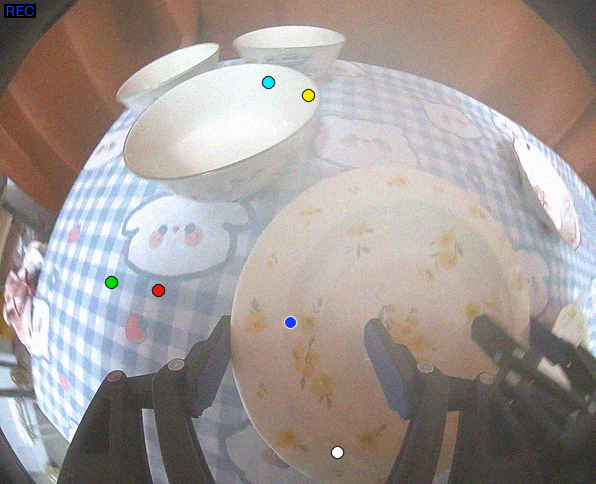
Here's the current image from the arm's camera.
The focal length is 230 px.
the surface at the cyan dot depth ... 0.13 m.
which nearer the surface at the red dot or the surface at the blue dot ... The surface at the blue dot.
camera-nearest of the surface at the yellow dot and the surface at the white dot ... The surface at the white dot.
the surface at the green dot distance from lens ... 0.15 m.
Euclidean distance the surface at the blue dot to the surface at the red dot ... 0.11 m.
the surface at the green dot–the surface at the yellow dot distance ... 0.21 m.
